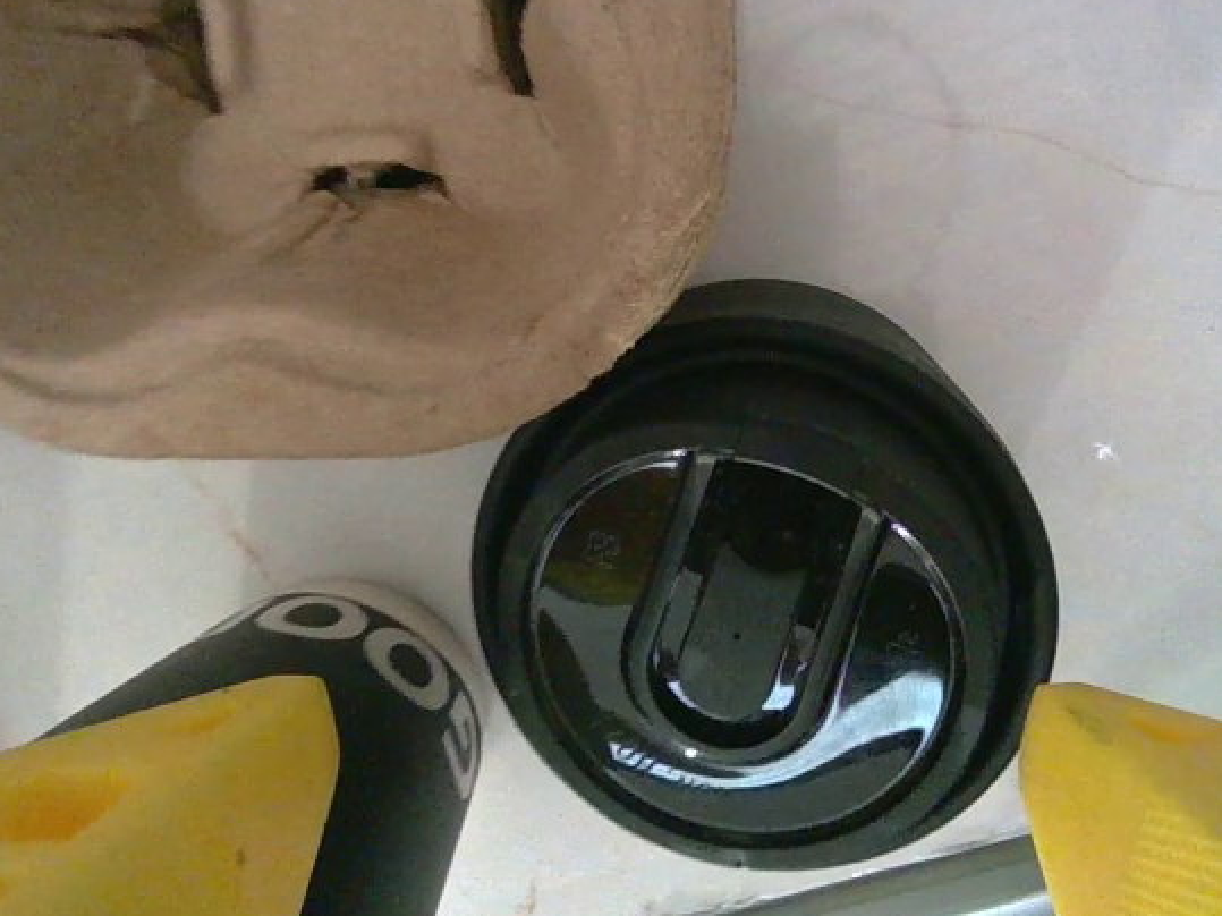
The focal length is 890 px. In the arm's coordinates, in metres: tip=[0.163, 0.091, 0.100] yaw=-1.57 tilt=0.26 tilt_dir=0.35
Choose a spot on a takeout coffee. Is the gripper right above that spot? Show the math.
Takeout coffee: pixel (765, 599)
Spot straight below the gripper: (696, 612)
Gap right in the picture ≈ 0.009 m
Gap up in the picture ≈ 0.003 m
Picture right, in the arm's axes = (cos(yaw), sin(yaw)) = (cos(-1.57), sin(-1.57)) = (0.001, -1.000)
Picture up, in the arm's axes = (-sin(yaw), cos(yaw)) = (1.000, 0.001)
Move = gap right · picture right + gap up · picture up = 0.009 · (0.001, -1.000) + 0.003 · (1.000, 0.001) = (0.003, -0.009) m
Target = tip + move = (0.163, 0.091) + (0.003, -0.009) = (0.166, 0.082) m
Length of the move = √(0.003² + (-0.009)²) = 0.009 m
Lined up (within 0.02 m)? 0.009 < 0.02, so yes
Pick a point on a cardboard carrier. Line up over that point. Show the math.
Cardboard carrier: pixel (332, 157)
Spot straight below the gripper: (696, 612)
Gap right in the picture ≈ -0.054 m
Gap up in the picture ≈ 0.060 m
Picture right, in the arm's axes = (cos(yaw), sin(yaw)) = (cos(-1.57), sin(-1.57)) = (0.001, -1.000)
Picture up, in the arm's axes = (-sin(yaw), cos(yaw)) = (1.000, 0.001)
Move = gap right · picture right + gap up · picture up = -0.054 · (0.001, -1.000) + 0.060 · (1.000, 0.001) = (0.060, 0.054) m
Target = tip + move = (0.163, 0.091) + (0.060, 0.054) = (0.223, 0.145) m
Length of the move = √(0.060² + 0.054²) = 0.081 m
Lined up before moving (within 0.02 m)? 0.081 ≥ 0.02, so no
